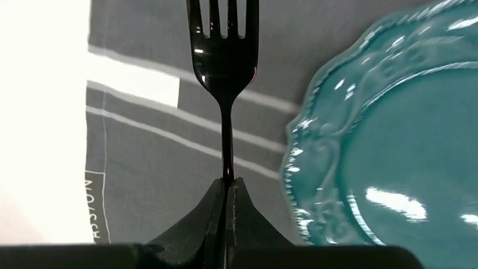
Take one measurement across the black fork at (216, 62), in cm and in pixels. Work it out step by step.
True size ≈ 2.3 cm
Endpoints: (193, 64), (257, 60)
Size in pixels = √((257 − 193)² + (64 − 60)²) = 64 px
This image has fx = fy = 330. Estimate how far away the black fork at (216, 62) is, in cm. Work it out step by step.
Depth = focal length × true size ÷ size in pixels = 330 × 2.3 ÷ 64 = 11.9 cm
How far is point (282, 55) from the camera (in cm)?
21.4
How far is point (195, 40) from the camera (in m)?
0.116
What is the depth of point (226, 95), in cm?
12.4
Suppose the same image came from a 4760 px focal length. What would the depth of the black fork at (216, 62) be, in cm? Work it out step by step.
Depth = focal length × true size ÷ size in pixels = 4760 × 2.3 ÷ 64 = 171.1 cm
